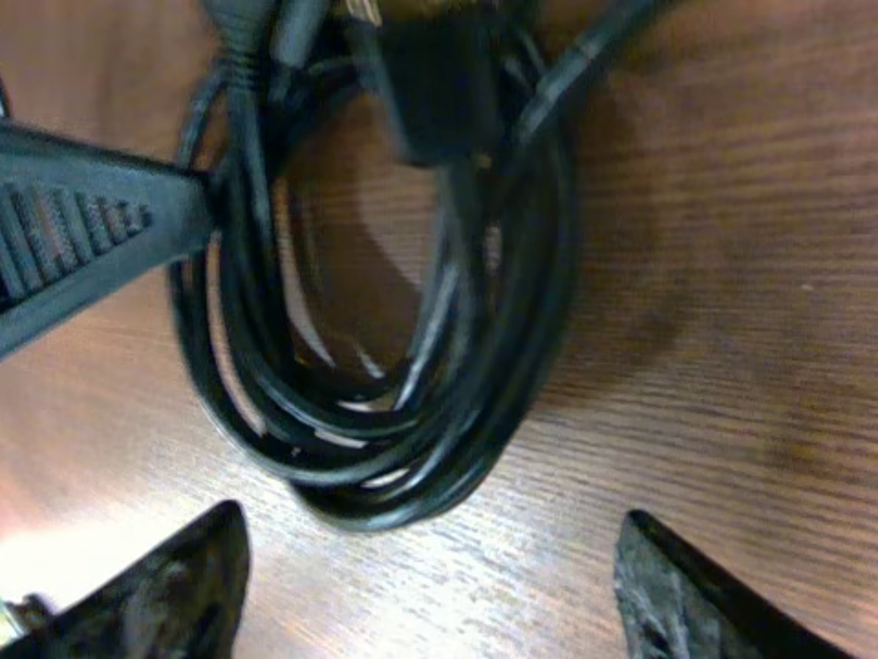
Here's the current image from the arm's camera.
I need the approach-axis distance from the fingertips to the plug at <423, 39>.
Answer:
0.8 cm from the fingertips.
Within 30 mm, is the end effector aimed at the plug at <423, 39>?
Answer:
No
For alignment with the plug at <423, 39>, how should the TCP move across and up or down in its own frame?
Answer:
You'd move 0.1 cm left and 7.3 cm up.
